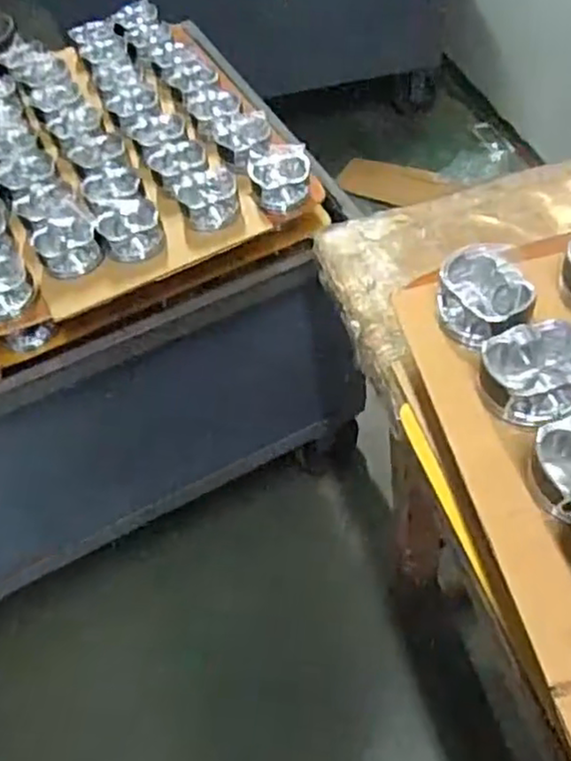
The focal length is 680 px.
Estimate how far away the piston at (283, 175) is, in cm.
96.6
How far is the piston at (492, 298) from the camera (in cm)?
58.1
